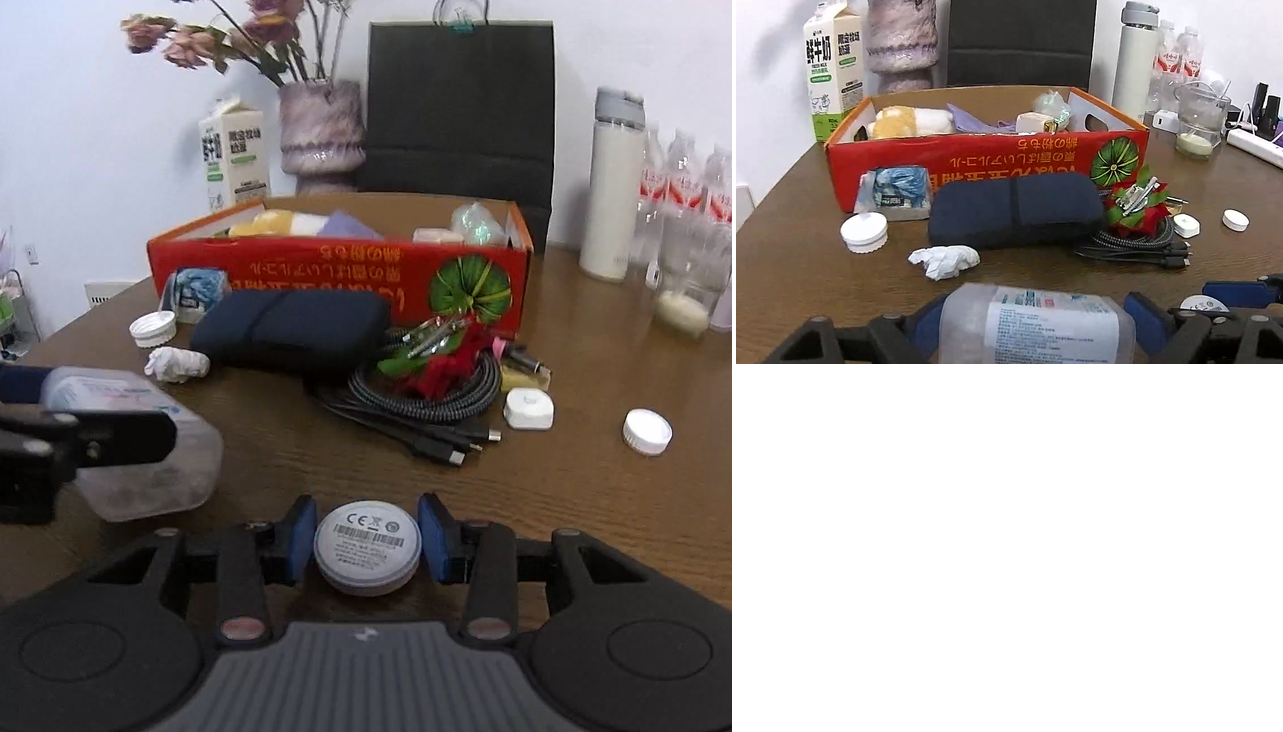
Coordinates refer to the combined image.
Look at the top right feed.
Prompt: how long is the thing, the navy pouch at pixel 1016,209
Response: roughly 5.5 inches

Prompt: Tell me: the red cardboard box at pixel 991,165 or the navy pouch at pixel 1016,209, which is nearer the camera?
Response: the navy pouch

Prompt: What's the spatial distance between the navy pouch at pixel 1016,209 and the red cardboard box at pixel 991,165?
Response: roughly 2.9 inches

